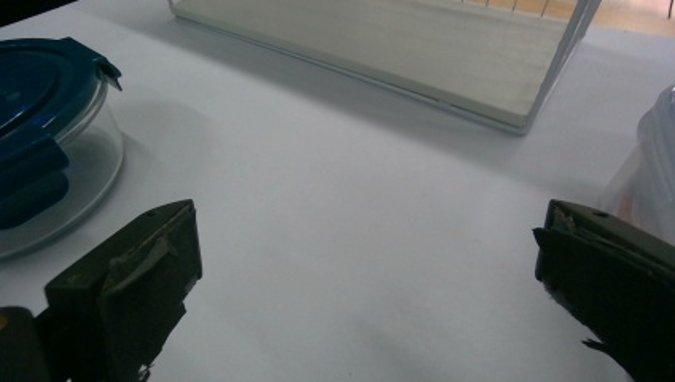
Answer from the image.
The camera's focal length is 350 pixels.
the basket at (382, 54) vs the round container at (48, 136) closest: round container
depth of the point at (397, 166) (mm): 224
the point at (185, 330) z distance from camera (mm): 163
